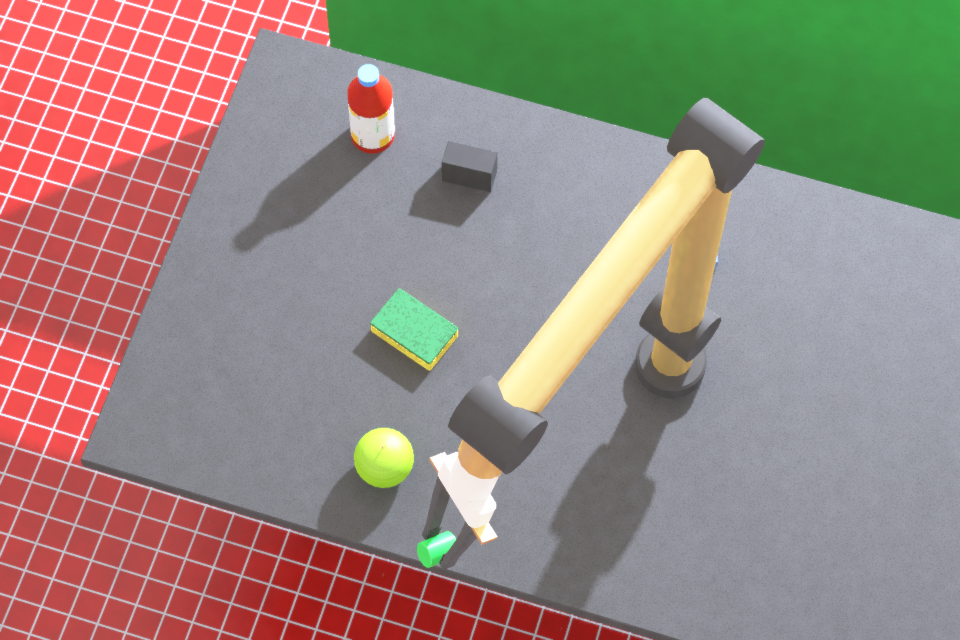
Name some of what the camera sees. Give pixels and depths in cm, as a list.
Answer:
- sponge (414, 329): 309.1 cm
- cylinder (434, 548): 263.3 cm

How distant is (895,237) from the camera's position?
319.3cm

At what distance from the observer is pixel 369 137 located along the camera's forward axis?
319.8 cm

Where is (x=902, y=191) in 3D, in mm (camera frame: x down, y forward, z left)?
(-224, 3741, -737)

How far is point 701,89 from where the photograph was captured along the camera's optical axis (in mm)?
3644

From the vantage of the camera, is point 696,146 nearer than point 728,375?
Yes

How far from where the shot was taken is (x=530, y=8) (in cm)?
358.2

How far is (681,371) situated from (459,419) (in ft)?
2.341

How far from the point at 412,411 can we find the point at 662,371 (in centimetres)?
36.2

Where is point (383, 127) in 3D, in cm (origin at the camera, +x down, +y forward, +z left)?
(-28.6, 318.3, 14.3)

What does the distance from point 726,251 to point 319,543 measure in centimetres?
91.4

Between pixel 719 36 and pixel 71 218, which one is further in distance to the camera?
pixel 71 218

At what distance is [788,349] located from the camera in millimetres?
3116

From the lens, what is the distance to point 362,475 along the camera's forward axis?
9.781 ft

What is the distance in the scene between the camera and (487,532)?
8.310 feet

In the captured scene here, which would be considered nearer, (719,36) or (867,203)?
(867,203)

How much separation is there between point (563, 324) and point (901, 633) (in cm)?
82.9

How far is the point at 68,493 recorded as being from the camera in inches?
144.10
